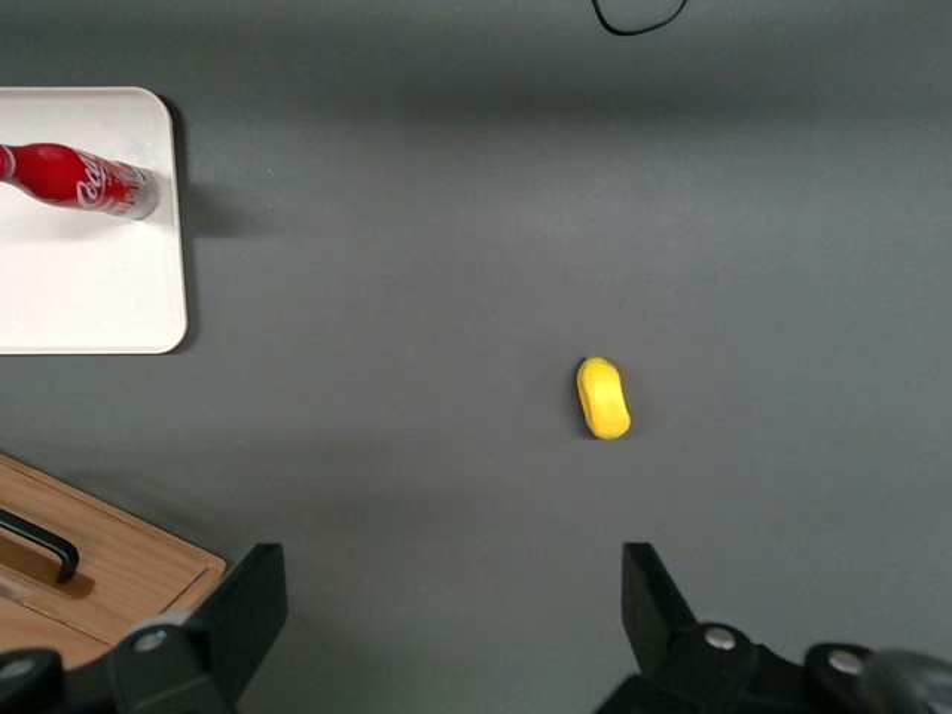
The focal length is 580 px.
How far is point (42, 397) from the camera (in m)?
0.616
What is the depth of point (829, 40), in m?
0.569
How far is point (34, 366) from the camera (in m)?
0.611
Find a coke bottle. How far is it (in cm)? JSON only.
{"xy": [57, 174], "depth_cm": 46.4}
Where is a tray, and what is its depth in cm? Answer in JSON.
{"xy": [91, 281], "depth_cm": 59.8}
